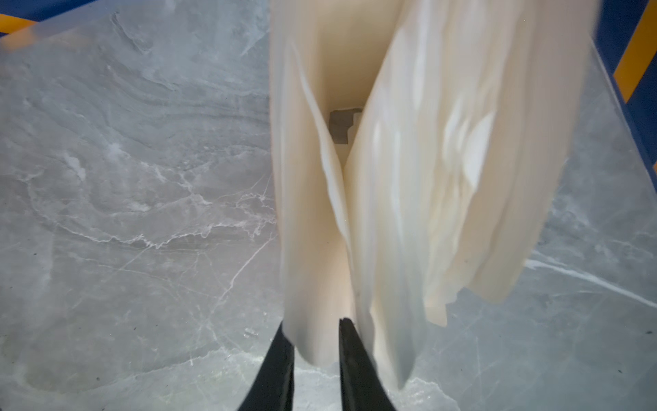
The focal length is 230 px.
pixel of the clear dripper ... No clear dripper visible
the table seen at column 124, row 213 z-depth (cm) ... 16.8
